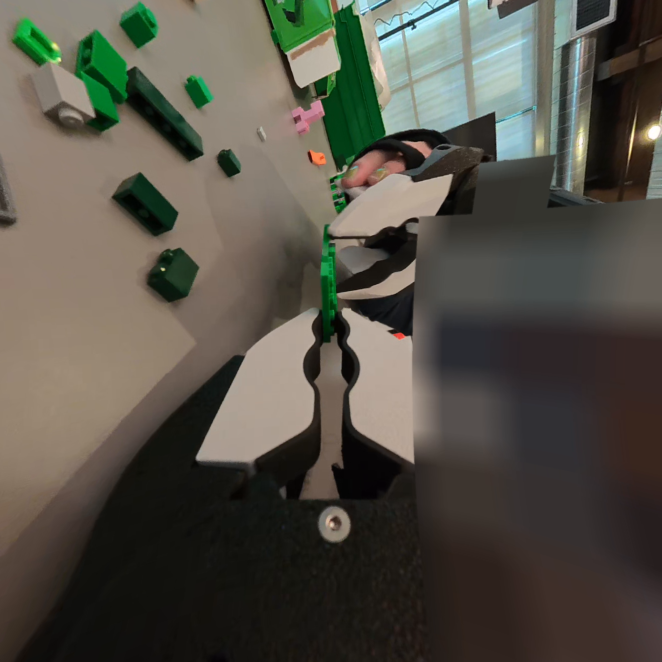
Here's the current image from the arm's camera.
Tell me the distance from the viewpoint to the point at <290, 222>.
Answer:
around 24.9 cm
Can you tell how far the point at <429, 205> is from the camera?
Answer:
around 17.8 cm
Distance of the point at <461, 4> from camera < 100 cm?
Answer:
nope
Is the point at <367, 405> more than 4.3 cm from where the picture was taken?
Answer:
yep
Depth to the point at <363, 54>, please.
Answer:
around 59.9 cm
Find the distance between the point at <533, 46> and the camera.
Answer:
around 316.4 cm
